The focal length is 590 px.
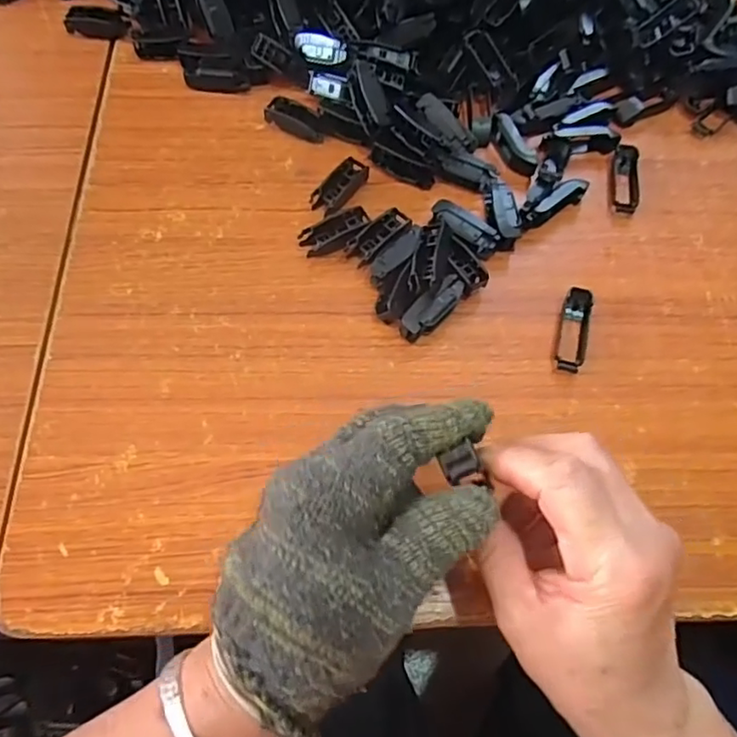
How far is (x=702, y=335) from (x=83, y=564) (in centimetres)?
38.9

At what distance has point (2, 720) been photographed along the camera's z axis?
1.990 ft

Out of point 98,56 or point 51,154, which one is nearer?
point 51,154

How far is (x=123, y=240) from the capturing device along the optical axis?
1.257 feet

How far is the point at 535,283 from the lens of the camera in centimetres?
39.2

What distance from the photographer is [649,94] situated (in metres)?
0.468

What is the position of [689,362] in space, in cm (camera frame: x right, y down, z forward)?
(20.0, -0.4, 37.2)

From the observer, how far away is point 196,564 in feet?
0.989

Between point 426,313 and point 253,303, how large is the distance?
10.9 centimetres

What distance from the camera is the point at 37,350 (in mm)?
347

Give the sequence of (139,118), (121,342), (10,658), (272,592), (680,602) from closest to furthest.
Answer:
(272,592), (680,602), (121,342), (139,118), (10,658)

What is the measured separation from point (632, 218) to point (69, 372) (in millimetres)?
384

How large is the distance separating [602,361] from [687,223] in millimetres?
134

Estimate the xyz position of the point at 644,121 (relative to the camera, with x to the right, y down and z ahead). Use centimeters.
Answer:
(21.3, -19.1, 46.4)

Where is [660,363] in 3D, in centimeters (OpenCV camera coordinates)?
(18.1, -0.3, 37.1)

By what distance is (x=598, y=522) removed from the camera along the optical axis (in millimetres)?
227

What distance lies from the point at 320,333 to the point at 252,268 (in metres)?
0.066

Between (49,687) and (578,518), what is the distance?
2.035 ft

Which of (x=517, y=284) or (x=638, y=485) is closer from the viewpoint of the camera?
(x=638, y=485)

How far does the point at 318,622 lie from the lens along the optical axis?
22.1 cm

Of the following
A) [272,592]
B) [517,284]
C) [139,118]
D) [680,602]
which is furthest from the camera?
[139,118]

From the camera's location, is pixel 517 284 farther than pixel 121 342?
Yes

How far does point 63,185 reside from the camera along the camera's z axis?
0.400 m
